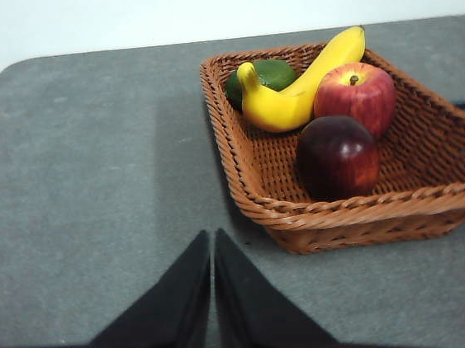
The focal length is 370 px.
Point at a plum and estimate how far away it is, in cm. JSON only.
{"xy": [338, 157], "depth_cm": 26.5}
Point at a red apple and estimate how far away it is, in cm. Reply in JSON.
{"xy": [355, 95], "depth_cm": 31.6}
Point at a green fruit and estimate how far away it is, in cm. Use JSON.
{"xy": [266, 75], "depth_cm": 40.0}
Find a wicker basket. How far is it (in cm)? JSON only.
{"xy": [330, 212], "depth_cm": 21.6}
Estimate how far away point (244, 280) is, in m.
0.088
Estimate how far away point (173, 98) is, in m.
0.500
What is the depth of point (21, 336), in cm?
22.5
